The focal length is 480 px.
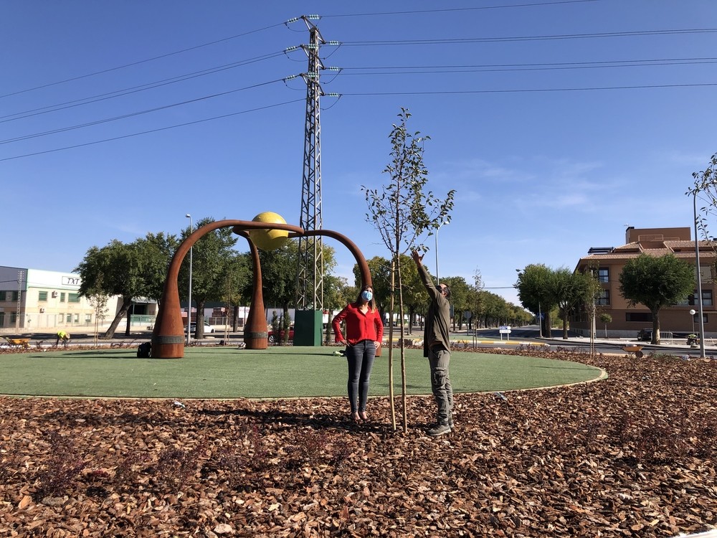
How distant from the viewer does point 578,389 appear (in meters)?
9.37

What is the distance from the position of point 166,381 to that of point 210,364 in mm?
3282

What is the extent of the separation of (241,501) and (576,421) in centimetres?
482

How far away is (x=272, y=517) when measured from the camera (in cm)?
358

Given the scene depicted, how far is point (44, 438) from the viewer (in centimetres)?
549

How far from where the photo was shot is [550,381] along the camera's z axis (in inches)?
411

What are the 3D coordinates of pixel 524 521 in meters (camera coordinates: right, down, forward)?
(1.25, 1.90, 3.62)

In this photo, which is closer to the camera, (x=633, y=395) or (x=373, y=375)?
(x=633, y=395)

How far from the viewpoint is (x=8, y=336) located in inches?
1550

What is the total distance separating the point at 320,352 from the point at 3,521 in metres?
13.9

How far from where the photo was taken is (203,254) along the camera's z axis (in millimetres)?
40625

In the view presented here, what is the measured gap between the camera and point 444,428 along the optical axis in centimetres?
585

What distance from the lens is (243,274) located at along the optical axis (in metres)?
41.9

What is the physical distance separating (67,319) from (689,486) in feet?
237

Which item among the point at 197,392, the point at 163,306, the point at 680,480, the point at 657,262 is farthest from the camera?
the point at 657,262

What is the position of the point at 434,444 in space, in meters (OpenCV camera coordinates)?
(0.86, 1.99, 5.45)

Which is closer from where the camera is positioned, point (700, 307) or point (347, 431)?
point (347, 431)

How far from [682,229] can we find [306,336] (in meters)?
80.2

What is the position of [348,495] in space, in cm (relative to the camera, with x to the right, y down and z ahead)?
(-8, 188, 400)

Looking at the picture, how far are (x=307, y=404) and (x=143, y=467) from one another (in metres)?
3.29

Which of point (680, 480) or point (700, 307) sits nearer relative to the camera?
point (680, 480)

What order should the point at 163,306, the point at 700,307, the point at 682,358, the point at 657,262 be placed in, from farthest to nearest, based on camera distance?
1. the point at 657,262
2. the point at 700,307
3. the point at 682,358
4. the point at 163,306

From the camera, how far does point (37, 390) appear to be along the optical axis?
8.70m
